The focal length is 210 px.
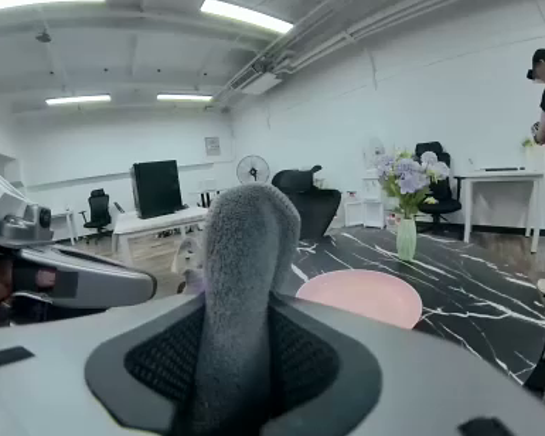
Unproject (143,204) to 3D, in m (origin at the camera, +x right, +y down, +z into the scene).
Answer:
(-1.082, -0.092, 1.601)

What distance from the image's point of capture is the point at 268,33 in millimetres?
2754

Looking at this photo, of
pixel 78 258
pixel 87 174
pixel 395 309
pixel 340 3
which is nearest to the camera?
pixel 78 258

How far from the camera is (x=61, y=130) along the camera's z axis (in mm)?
3084

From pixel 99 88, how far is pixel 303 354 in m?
5.121

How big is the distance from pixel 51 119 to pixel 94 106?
1.045 meters

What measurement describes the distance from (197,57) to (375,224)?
4.167m

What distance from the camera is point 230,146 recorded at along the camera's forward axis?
5.604 meters

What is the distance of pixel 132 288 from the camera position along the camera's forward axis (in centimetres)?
13.5

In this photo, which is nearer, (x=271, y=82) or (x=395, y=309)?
(x=395, y=309)

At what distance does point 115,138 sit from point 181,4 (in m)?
3.357

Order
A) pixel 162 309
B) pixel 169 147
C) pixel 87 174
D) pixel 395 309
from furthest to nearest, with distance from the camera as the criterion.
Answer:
pixel 169 147
pixel 87 174
pixel 395 309
pixel 162 309

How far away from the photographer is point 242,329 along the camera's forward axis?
0.294 ft

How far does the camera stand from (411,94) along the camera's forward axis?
91.32 inches

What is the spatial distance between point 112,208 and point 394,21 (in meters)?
6.174

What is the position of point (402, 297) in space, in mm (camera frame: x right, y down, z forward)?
(273, 171, 415)

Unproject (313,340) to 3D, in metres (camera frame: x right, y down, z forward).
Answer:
(0.015, 0.042, 0.070)

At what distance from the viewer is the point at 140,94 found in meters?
3.780

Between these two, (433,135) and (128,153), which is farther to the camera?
(128,153)

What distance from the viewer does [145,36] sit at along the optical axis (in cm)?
217.1

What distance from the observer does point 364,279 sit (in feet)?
1.679

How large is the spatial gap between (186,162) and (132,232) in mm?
4084

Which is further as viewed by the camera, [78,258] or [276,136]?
[276,136]
